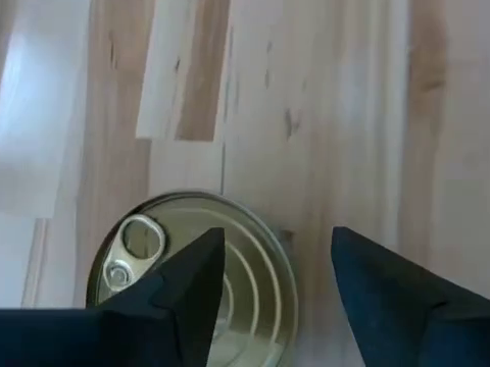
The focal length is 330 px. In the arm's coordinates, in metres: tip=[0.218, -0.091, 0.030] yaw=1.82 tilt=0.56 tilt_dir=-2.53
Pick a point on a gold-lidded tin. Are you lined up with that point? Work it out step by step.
Gold-lidded tin: pixel (248, 273)
Going straight down, the gripper lands at: (295, 243)
Error right in the picture ≈ -0.016 m
Error up in the picture ≈ -0.011 m
Picture right, in the arm's axes = (cos(yaw), sin(yaw)) = (cos(1.82), sin(1.82)) = (-0.247, 0.969)
Picture up, in the arm's axes = (-sin(yaw), cos(yaw)) = (-0.969, -0.247)
Move = error right × picture right + error up × picture up = -0.016 × (-0.247, 0.969) + (-0.011) × (-0.969, -0.247) = (0.015, -0.013) m
Goal = tip + move = (0.218, -0.091) + (0.015, -0.013) = (0.233, -0.104) m
Distance to move = √(0.015² + (-0.013)²) = 0.01985 m
Lined up (within 0.02 m)? 0.01985 < 0.02, so yes
